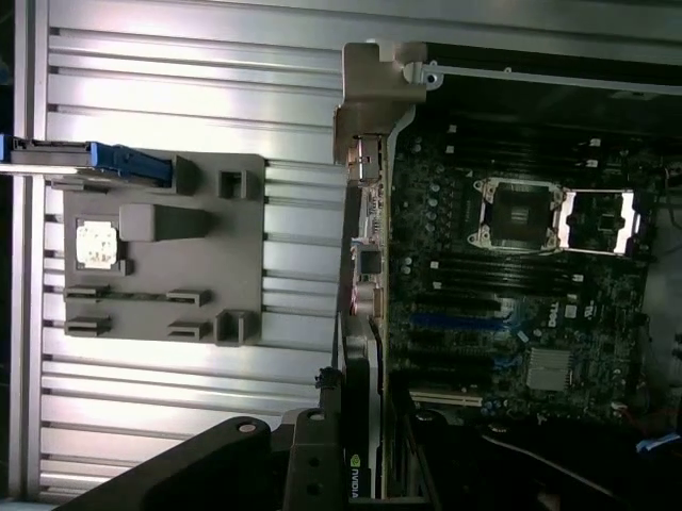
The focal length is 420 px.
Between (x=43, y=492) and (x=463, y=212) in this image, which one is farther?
(x=43, y=492)

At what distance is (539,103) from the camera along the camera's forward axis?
34.4 cm

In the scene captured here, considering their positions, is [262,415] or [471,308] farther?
[262,415]

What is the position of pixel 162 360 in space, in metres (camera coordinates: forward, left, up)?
(0.475, 0.202, -0.114)

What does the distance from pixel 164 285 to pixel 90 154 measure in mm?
191

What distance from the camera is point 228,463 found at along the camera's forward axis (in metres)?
0.090

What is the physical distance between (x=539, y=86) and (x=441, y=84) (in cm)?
7.2

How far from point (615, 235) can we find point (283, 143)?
34.5cm

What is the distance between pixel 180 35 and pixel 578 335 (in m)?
0.530

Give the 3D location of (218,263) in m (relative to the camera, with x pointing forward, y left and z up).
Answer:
(0.458, 0.132, -0.003)

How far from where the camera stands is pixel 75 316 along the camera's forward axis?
1.525ft

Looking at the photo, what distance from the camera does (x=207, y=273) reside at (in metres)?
0.459

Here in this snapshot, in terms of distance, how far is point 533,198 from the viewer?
0.430m

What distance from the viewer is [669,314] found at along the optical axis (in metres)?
0.446

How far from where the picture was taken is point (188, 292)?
44.7 cm

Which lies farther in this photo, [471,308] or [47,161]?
[471,308]

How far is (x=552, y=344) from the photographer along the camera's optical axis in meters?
0.445

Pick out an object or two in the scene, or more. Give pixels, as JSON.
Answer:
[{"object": "gpu", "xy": [359, 464]}]
